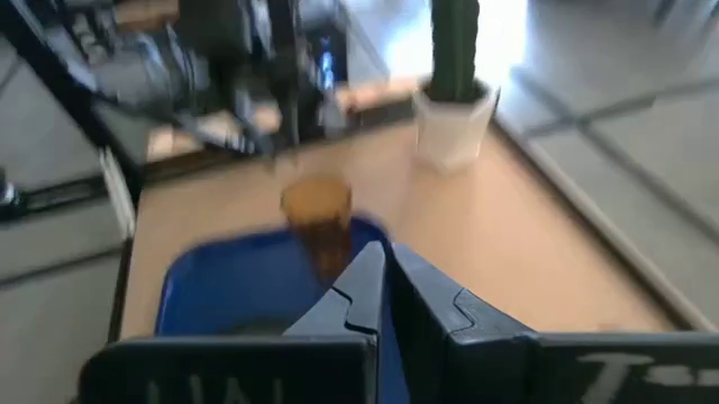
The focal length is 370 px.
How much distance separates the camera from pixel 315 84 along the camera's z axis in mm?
664

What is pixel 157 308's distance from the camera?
573 mm

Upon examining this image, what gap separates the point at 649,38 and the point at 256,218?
3.68 metres

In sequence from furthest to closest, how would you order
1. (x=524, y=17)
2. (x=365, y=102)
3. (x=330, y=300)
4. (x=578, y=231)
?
(x=524, y=17) → (x=365, y=102) → (x=578, y=231) → (x=330, y=300)

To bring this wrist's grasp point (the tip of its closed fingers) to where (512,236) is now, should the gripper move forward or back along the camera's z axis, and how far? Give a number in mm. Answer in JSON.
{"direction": "forward", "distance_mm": 486}

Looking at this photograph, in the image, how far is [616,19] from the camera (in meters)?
3.20

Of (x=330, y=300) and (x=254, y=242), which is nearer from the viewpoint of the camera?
(x=330, y=300)

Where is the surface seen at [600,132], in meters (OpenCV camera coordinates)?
(1.521, -0.434, 2.250)

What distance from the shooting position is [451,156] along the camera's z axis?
67.8 cm

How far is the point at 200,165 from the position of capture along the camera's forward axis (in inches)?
30.63

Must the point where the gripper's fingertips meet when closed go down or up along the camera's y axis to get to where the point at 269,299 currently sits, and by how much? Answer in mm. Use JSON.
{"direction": "down", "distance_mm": 131}

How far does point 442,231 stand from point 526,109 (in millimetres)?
2237

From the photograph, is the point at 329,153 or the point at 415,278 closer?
the point at 415,278

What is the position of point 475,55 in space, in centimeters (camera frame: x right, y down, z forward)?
(19.5, -24.2, 59.6)

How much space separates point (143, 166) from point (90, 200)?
12.2 cm

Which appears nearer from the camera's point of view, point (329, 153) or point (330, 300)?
point (330, 300)

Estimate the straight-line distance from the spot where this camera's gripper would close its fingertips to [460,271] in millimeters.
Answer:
486

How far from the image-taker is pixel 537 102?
2518mm

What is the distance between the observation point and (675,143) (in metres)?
2.12

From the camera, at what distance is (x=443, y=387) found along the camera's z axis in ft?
0.19

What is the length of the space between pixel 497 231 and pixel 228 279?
17.74 inches

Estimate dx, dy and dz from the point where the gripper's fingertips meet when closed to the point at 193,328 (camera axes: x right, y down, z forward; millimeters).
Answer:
(-255, 170, 432)

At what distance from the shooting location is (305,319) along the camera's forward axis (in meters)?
0.06

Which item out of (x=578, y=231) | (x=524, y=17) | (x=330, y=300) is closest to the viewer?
(x=330, y=300)

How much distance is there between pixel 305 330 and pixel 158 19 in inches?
73.51

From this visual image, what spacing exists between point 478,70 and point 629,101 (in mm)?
2428

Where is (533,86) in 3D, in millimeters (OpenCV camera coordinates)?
(1289, -846, 2645)
